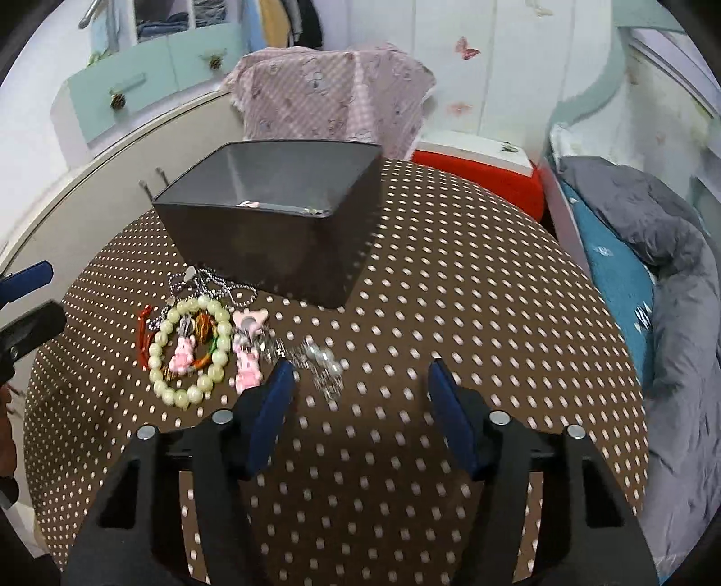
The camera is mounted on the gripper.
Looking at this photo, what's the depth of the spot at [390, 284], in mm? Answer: 179 mm
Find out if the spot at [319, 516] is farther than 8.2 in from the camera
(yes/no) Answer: no
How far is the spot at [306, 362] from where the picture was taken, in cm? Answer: 14.6 cm
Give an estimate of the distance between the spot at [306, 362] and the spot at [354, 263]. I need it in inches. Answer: 2.5 in
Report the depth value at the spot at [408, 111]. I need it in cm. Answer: 99.1 cm
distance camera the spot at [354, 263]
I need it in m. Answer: 0.167 m
